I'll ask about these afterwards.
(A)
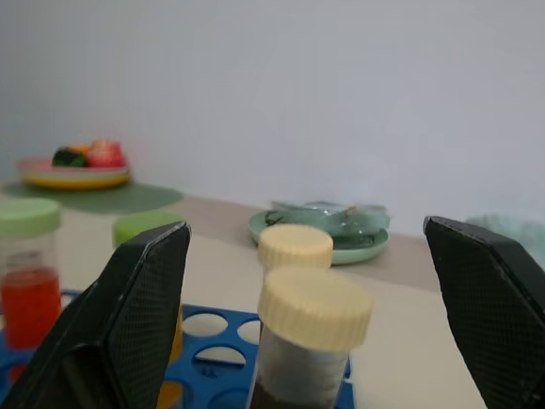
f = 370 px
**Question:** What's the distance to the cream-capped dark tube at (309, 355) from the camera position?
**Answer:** Along the camera's viewing axis, the cream-capped dark tube at (309, 355) is 4.0 inches out.

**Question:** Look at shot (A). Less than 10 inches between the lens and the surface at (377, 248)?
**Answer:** no

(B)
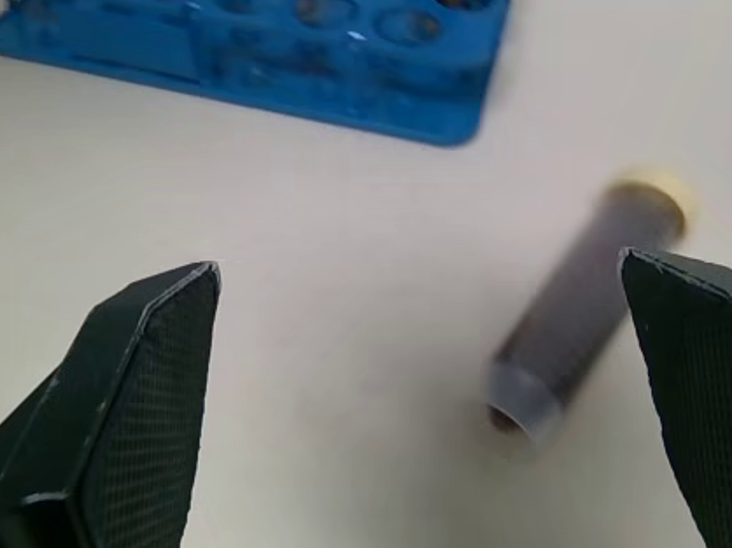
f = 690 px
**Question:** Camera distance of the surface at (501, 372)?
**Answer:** Relative to the camera, the surface at (501, 372) sits at a depth of 7.4 inches.

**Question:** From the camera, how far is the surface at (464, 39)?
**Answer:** The surface at (464, 39) sits 10.6 inches from the camera.

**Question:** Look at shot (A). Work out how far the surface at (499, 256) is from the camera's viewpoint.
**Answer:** The depth at the surface at (499, 256) is 2.8 inches.

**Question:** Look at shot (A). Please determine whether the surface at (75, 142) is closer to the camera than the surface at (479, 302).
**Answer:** no

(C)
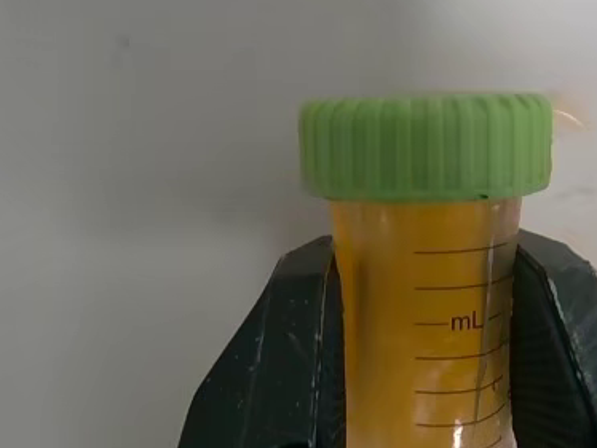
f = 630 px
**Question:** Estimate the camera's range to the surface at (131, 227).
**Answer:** From the viewpoint of this photo, the surface at (131, 227) is 4.3 inches away.

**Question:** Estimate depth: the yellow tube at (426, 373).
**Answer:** The z-distance from the camera to the yellow tube at (426, 373) is 3.3 inches.

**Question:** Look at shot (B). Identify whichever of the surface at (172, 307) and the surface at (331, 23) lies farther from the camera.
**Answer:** Seen from the camera, of the surface at (172, 307) and the surface at (331, 23) the further one is the surface at (331, 23).

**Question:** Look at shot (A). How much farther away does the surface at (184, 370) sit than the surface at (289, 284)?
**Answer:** The distance from the camera to the surface at (184, 370) minus the distance to the surface at (289, 284) comes out to 2.6 inches.

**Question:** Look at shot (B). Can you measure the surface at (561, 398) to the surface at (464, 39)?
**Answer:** The 3D distance between the surface at (561, 398) and the surface at (464, 39) comes to 6.0 inches.

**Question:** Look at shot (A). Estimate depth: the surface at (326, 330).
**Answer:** Relative to the camera, the surface at (326, 330) sits at a depth of 3.8 inches.

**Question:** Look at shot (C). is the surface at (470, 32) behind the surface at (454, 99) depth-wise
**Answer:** yes

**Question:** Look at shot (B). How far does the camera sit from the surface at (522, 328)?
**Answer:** From where the picture was taken, the surface at (522, 328) is about 7.8 inches away.

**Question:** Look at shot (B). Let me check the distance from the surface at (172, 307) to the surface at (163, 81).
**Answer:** The actual distance between the surface at (172, 307) and the surface at (163, 81) is close to 9.9 inches.

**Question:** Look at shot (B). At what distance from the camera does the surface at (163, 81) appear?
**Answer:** The z-distance from the camera to the surface at (163, 81) is 12.0 inches.

